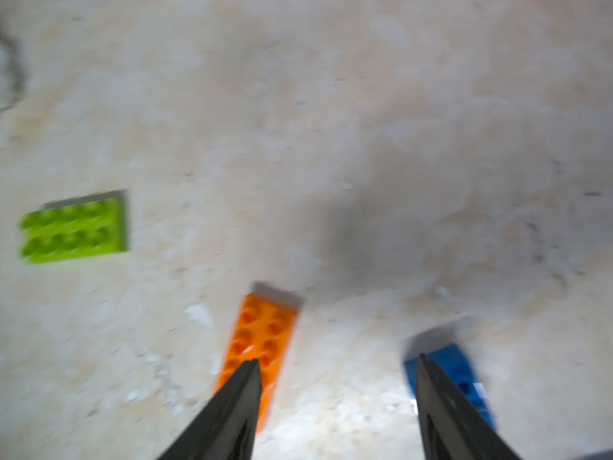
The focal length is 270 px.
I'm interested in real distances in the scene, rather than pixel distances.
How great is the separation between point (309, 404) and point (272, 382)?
2.5cm

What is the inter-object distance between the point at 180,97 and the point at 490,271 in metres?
0.203

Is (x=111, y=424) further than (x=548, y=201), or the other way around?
(x=111, y=424)

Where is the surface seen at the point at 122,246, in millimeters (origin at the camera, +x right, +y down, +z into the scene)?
(-109, 9, 170)

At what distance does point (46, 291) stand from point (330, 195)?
0.193 m

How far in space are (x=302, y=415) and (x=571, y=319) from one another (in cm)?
14.6

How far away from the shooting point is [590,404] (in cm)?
12.0

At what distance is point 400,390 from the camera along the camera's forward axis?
0.456ft

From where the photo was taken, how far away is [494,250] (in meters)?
0.131

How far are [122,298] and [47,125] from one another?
122 mm

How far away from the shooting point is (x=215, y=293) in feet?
0.534

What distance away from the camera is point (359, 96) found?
0.487 ft

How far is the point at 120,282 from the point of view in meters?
0.176

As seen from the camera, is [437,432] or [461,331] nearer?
[437,432]

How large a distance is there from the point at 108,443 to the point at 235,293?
0.117 metres

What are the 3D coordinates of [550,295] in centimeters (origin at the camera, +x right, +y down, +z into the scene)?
(12.3, 3.1, 12.5)

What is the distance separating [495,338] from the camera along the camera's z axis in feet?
0.427

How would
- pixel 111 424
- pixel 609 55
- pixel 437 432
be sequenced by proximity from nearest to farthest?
pixel 437 432
pixel 609 55
pixel 111 424

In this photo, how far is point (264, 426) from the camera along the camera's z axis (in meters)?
0.153

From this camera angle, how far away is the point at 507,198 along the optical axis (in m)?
0.131

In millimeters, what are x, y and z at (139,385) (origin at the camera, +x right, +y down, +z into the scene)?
(-99, 87, 171)

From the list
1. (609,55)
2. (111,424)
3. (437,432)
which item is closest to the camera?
(437,432)

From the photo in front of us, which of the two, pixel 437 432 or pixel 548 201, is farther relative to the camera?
pixel 548 201
